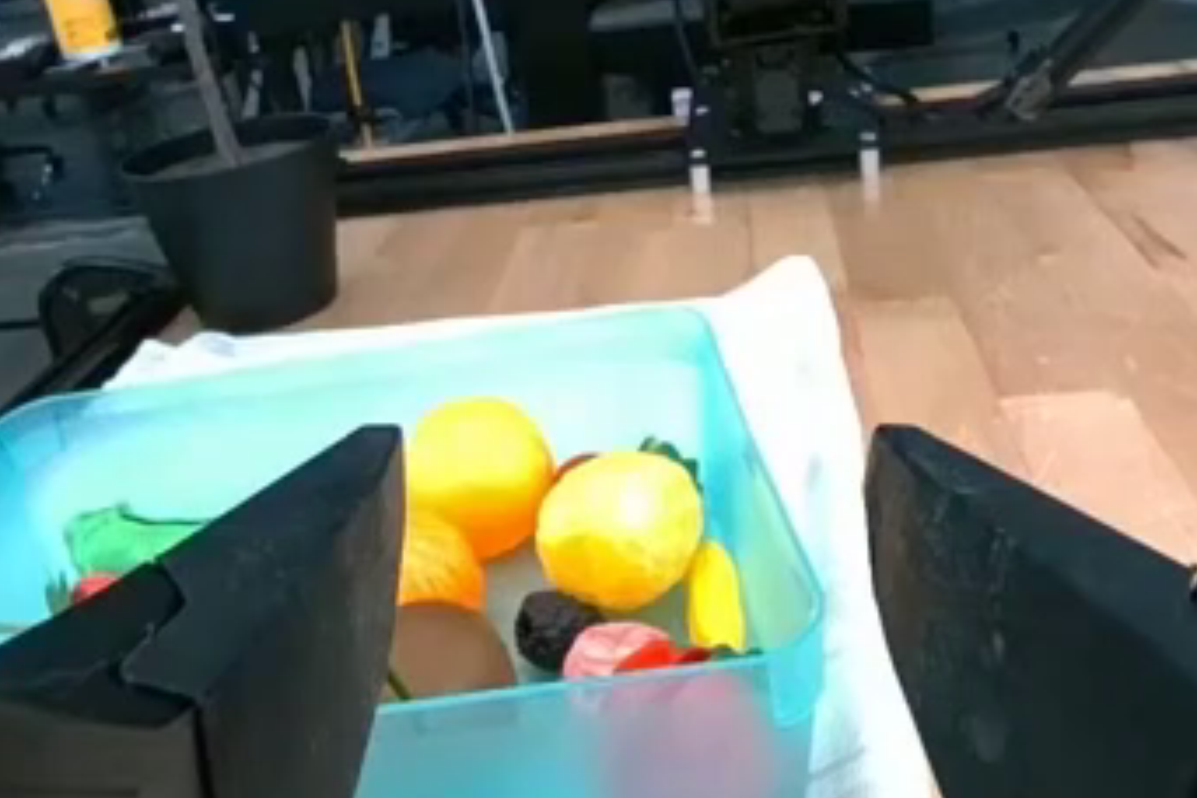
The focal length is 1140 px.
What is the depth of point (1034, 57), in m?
0.697
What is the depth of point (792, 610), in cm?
26.9
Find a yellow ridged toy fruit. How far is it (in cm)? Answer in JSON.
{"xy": [712, 582], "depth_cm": 32.0}
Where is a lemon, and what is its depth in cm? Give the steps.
Position in the image: (617, 526)
Opposite edges: (588, 599), (649, 457)
Size in the image = √((649 − 588)² + (599 − 457)²) = 155 px
True size ≈ 4.5 cm
Distance from the camera = focal length × true size / size in the image = 1140 × 4.5 / 155 = 33.1 cm
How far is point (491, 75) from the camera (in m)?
1.090
